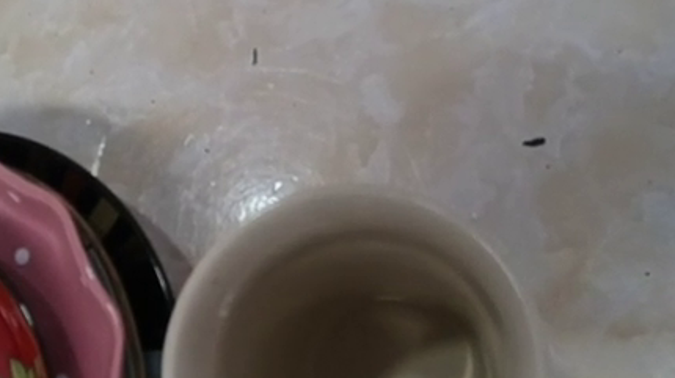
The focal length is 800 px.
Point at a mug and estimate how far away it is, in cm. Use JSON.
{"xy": [352, 325], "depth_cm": 30.7}
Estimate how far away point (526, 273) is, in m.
0.31
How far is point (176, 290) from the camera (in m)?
0.34
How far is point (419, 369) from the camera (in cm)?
29.8
